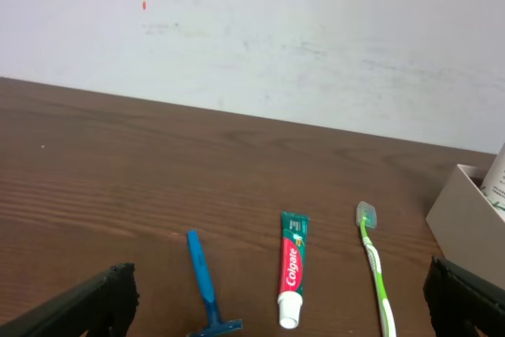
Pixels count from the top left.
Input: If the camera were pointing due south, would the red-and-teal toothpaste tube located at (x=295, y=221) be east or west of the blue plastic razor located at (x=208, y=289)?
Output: West
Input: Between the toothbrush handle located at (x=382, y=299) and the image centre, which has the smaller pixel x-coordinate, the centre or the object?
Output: The centre
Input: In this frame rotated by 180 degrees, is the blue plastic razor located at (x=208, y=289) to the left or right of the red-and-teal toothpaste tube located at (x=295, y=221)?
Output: Right
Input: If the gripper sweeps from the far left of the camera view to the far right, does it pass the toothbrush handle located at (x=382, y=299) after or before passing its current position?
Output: After
